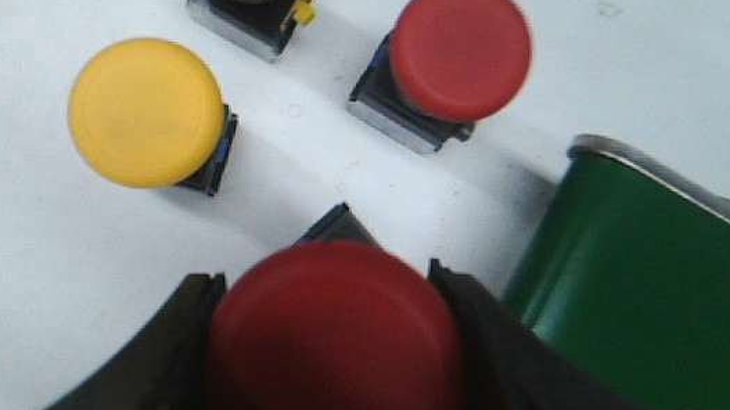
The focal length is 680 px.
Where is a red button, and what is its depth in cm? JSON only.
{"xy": [459, 40], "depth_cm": 17.9}
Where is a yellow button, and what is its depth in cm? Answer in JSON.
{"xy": [146, 114], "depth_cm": 17.0}
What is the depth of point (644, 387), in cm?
18.2
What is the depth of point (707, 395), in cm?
18.3
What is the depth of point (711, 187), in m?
0.262
